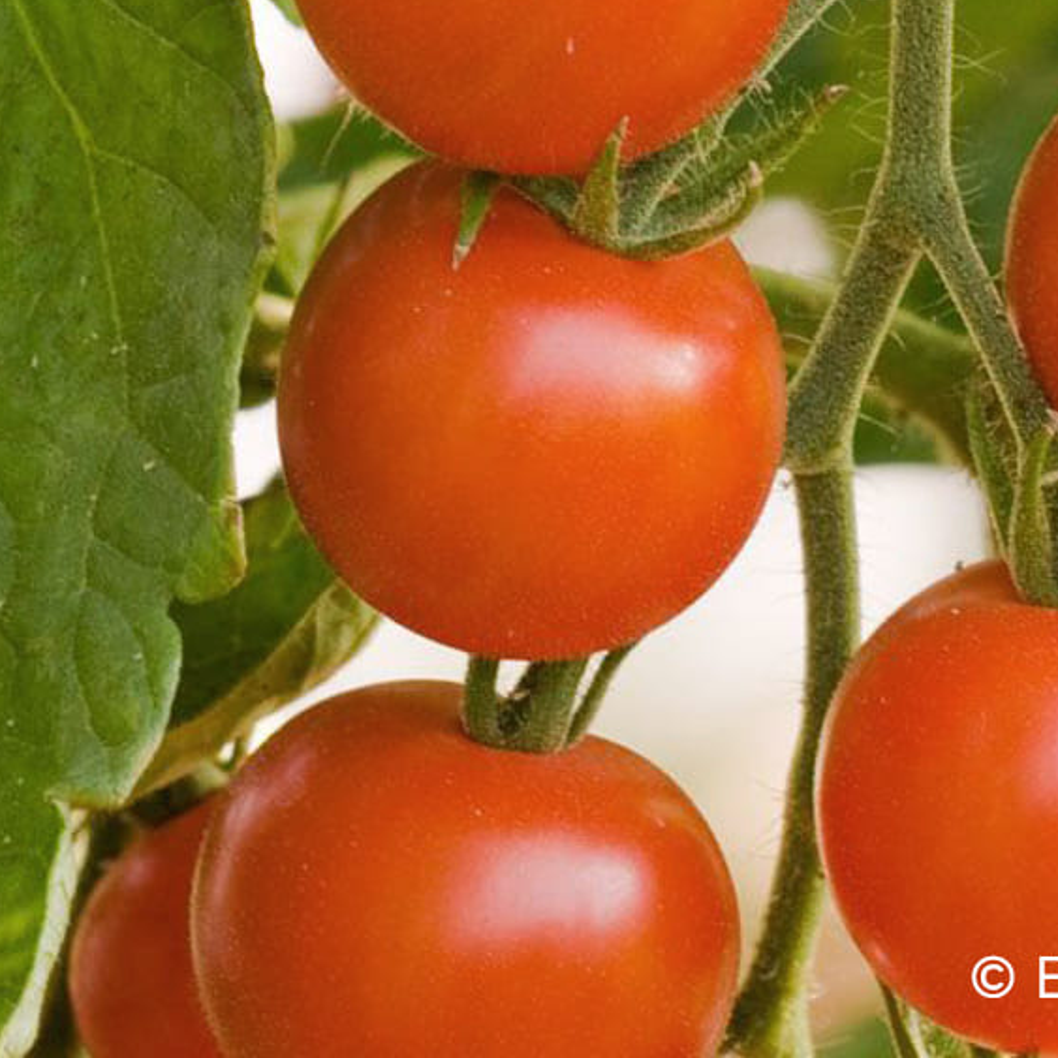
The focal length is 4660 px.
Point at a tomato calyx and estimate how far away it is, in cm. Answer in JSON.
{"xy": [668, 185], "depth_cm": 27.8}
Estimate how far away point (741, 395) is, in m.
0.280
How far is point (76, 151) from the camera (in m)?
0.293
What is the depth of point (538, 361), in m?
0.275
